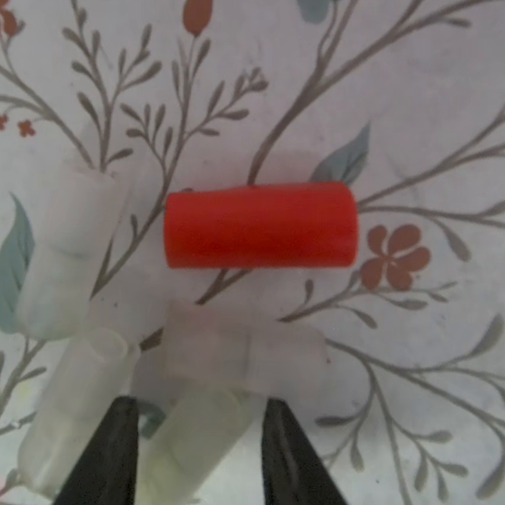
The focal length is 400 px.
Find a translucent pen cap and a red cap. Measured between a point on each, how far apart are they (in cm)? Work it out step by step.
Translucent pen cap: at (253, 353), depth ≈ 9.6 cm
Red cap: at (284, 225), depth ≈ 7.8 cm
Difference in the image plane ≈ 3.1 cm
Depth difference = 9.6 − 7.8 = 1.8 cm
Straight-line distance = √(difference in the image plane² + depth difference²) = √(3.1² + 1.8²) = 3.6 cm
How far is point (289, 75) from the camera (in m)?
0.088
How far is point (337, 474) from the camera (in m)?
0.100
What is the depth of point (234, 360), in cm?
9.7
